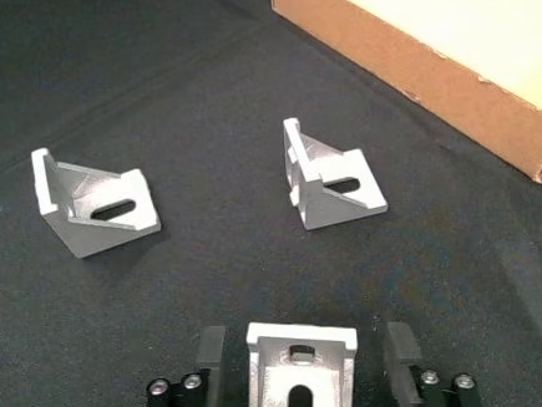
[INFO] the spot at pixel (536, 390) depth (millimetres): 187
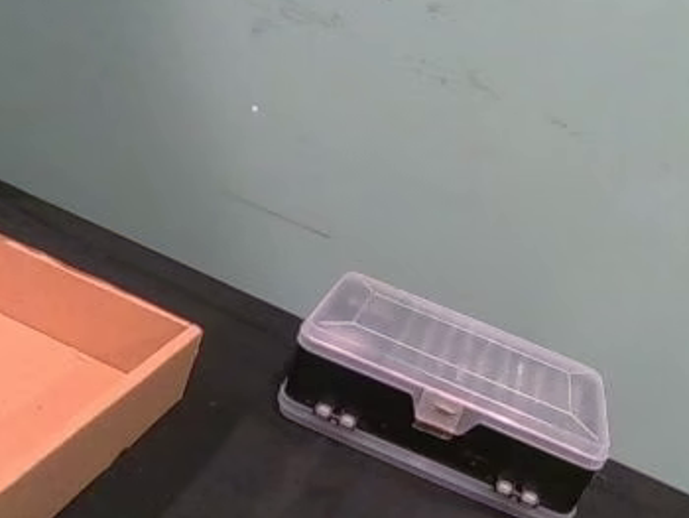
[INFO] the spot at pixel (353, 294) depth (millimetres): 414
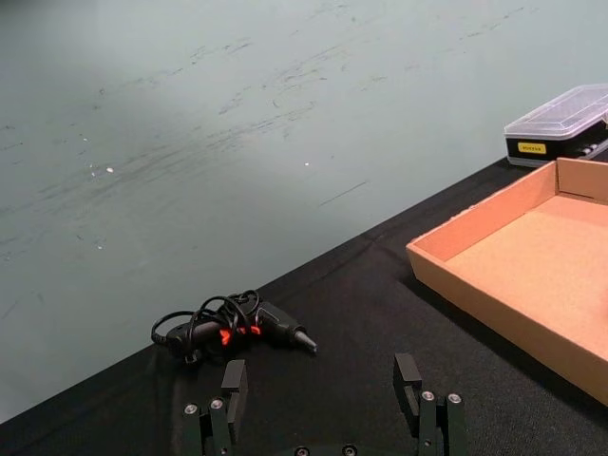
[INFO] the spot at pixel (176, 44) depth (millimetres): 597
